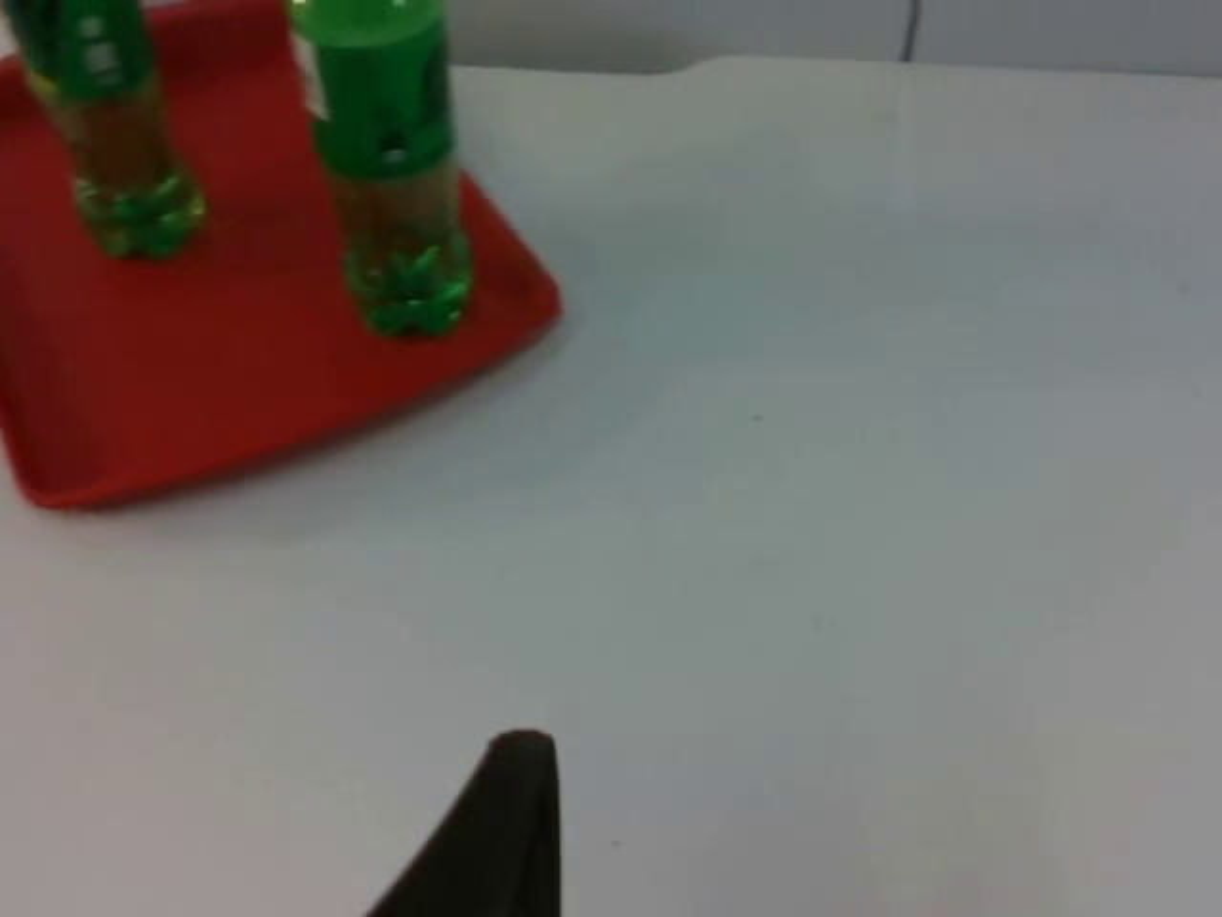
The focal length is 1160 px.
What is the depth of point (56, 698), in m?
0.44
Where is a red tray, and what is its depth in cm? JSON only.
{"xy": [155, 373], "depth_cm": 55.4}
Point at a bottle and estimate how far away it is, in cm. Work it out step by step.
Pixel: (371, 56)
Edges: (327, 171), (453, 157)
Size in pixels = sqrt((453 - 327)^2 + (171 - 157)^2) = 127 px
Real size: about 5.3 cm
Distance = focal length * real size / size in pixels = 1160 * 5.3 / 127 = 48.4 cm
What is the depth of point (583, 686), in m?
0.44
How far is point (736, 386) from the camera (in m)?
0.54
